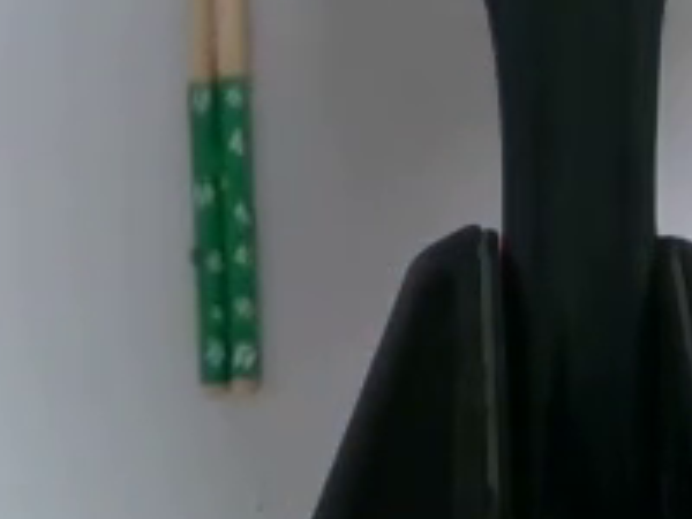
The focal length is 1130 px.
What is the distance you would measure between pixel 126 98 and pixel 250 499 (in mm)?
106

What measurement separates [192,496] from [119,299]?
2.11 inches

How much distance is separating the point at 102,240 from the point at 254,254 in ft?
0.13

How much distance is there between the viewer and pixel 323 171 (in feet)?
0.94

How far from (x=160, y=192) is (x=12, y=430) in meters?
0.07

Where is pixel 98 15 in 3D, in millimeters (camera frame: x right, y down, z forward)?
(-60, -60, 292)

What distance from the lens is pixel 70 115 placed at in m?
0.29

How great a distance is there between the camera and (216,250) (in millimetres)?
287

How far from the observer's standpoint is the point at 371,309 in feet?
0.93

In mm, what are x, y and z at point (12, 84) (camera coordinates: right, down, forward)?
(-81, -43, 295)

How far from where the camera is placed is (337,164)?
0.936 ft

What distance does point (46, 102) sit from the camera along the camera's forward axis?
0.29 m

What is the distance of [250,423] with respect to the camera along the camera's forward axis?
11.43 inches

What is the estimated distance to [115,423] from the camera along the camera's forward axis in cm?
29.6

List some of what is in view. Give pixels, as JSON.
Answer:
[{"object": "black utensil", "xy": [551, 29]}]
